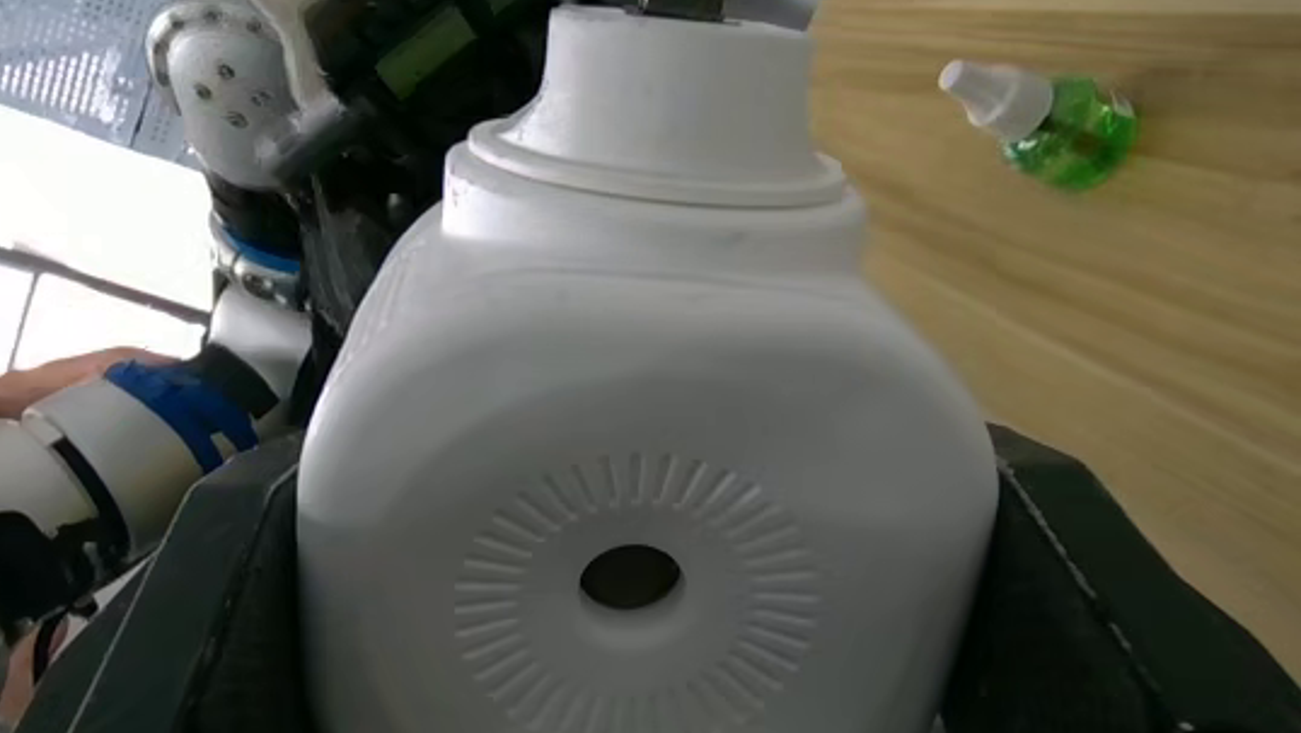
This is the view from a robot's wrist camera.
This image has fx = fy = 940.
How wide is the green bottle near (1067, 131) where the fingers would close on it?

3.9 centimetres.

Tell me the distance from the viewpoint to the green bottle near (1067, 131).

38.1 centimetres.

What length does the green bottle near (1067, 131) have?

6.3 centimetres.

